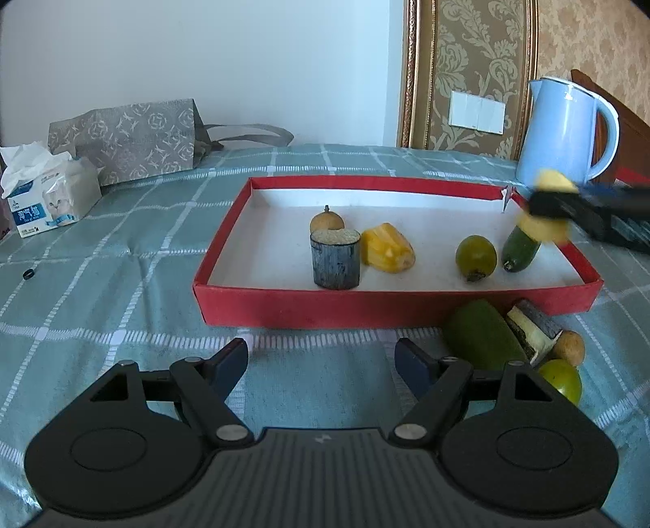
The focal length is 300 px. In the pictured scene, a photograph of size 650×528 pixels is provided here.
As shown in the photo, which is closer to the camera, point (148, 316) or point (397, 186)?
point (148, 316)

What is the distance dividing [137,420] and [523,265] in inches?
11.14

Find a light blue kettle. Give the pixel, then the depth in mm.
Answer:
(563, 130), 375 mm

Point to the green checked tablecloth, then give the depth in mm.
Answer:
(102, 293), 203 mm

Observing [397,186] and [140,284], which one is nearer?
[140,284]

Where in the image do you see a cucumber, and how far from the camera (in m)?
(519, 252), 0.225 m

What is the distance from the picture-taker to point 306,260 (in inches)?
9.60

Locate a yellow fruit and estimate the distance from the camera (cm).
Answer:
[388, 253], 22.0 cm

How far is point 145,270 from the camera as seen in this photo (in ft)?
0.754

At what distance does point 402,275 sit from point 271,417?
145mm

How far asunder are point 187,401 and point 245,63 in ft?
2.449

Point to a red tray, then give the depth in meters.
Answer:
[398,311], 0.174 meters

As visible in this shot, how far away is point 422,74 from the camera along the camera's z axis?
1.821 feet

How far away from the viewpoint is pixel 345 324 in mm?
181

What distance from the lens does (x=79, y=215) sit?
31.0 centimetres

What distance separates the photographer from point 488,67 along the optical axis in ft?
1.802

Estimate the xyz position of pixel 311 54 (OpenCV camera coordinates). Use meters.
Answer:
(-0.026, -0.512, 0.590)

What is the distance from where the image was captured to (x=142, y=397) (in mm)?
71

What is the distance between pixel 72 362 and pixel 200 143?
0.446m

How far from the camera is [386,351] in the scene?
0.573 ft

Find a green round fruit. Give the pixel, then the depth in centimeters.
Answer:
(476, 257), 21.5 centimeters

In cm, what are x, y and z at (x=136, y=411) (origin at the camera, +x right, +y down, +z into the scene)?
(-4.7, 3.6, 6.0)
